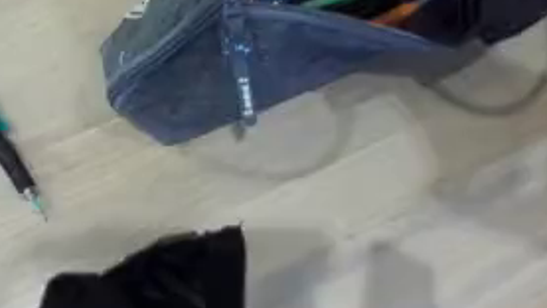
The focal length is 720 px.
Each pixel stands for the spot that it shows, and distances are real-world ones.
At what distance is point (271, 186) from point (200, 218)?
49 millimetres

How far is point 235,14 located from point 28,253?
190mm

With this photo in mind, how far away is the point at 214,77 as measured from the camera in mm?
401

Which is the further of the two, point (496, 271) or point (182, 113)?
point (496, 271)

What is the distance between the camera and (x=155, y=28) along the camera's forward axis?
38.4 cm

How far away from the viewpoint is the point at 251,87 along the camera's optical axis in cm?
42.5

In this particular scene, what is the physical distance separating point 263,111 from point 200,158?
5.1 cm

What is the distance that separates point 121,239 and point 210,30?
0.472ft

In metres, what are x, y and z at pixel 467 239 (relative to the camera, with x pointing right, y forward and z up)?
(0.124, 0.465, -0.056)

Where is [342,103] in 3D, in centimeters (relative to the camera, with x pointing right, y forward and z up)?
(4.4, 46.7, 3.2)

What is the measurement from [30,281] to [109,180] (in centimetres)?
7.6

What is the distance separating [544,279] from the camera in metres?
0.47

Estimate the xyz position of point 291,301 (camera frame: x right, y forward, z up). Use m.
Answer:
(0.011, 0.442, -0.091)

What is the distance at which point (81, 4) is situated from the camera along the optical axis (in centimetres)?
45.2

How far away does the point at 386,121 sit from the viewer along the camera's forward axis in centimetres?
47.0

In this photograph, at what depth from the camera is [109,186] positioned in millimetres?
437

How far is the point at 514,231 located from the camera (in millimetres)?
470

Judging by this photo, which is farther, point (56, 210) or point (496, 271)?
point (496, 271)

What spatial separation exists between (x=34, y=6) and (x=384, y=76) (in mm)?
226

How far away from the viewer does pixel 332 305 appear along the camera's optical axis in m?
0.45

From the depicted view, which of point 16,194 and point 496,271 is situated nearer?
point 16,194
